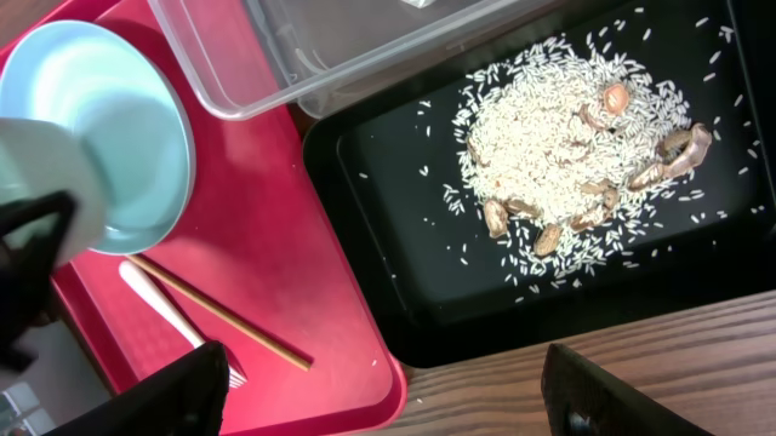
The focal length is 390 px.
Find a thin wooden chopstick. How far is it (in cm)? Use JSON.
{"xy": [138, 260], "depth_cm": 35.0}
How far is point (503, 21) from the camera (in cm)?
23.2
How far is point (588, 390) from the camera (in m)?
0.07
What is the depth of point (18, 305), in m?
0.22
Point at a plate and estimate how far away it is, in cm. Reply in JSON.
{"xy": [81, 84], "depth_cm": 31.4}
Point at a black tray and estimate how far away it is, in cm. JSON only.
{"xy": [451, 319], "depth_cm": 30.3}
